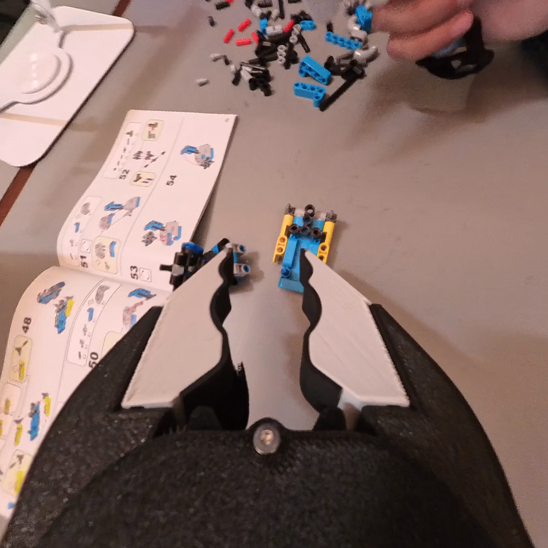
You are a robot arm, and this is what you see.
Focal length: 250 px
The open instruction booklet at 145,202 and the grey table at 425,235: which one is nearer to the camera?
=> grey table
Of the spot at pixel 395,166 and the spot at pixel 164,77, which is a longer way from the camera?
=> spot at pixel 164,77
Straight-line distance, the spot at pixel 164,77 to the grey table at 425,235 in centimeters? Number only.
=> 31.5
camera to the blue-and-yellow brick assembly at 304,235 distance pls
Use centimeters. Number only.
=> 18.6
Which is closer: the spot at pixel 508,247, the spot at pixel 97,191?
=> spot at pixel 508,247
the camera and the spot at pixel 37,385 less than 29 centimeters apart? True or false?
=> True.
